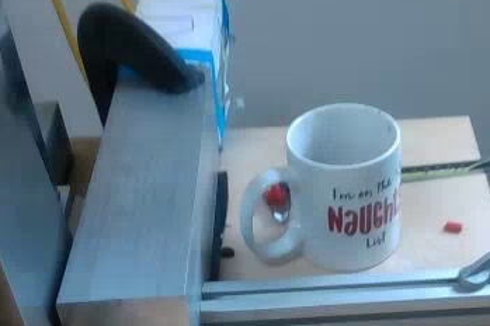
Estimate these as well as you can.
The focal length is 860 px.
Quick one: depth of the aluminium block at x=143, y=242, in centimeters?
55.4 cm
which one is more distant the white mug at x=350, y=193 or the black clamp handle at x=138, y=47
the black clamp handle
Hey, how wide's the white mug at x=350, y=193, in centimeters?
10.6 cm
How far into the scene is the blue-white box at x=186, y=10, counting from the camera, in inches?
31.9 in
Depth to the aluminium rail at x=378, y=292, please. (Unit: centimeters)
58.3 cm
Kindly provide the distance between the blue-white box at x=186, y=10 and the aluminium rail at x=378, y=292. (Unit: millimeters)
379 mm
